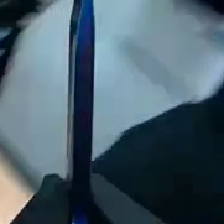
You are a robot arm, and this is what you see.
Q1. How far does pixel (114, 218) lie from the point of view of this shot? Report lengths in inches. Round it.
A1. 3 inches.

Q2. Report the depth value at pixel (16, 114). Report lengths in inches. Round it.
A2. 63 inches.

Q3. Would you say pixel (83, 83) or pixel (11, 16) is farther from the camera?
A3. Pixel (11, 16).

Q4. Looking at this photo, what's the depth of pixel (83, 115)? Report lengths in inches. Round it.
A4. 4 inches.

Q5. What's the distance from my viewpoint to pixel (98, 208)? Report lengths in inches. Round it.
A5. 3 inches.

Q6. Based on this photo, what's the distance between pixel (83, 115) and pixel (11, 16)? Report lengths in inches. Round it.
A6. 23 inches.

